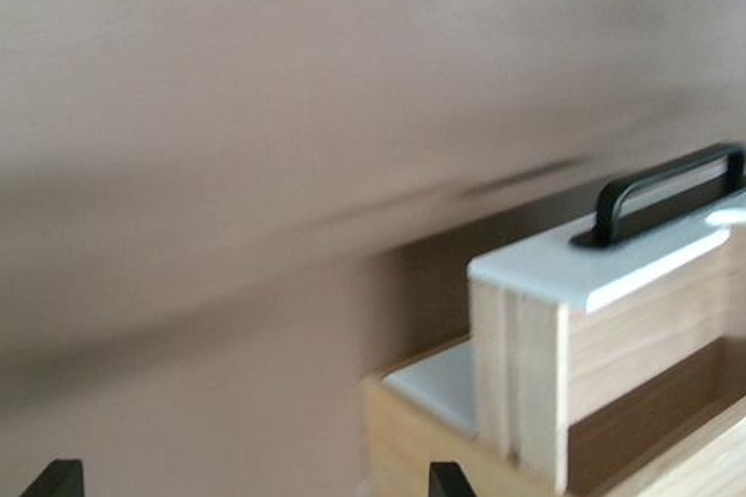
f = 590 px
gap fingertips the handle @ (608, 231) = 27.4 centimeters
